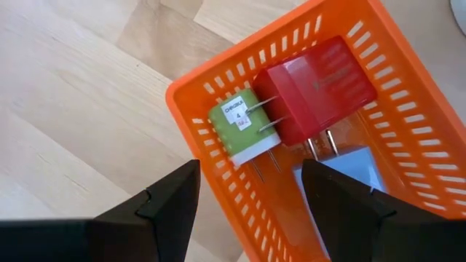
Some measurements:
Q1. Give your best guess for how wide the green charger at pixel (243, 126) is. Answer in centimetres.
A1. Looks like 3.0 centimetres.

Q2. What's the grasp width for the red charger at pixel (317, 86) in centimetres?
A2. That'd be about 5.8 centimetres.

